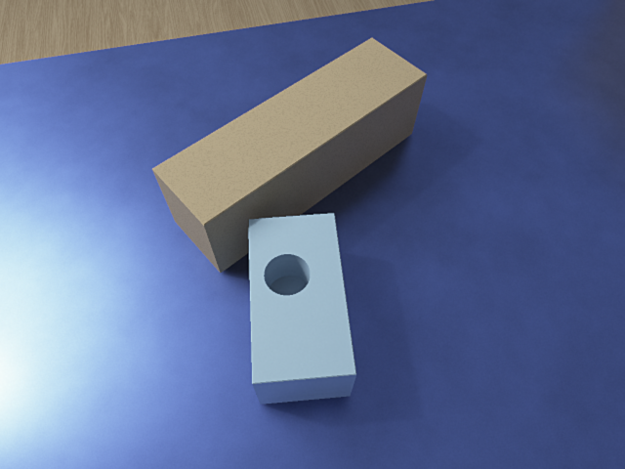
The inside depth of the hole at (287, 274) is 32 millimetres.
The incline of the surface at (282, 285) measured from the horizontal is 0 degrees.
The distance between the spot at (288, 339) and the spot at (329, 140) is 149 millimetres.
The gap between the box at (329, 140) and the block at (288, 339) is 6 millimetres.
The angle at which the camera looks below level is 58 degrees.
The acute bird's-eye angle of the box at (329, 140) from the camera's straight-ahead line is 48 degrees.
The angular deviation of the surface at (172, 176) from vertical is 90 degrees.
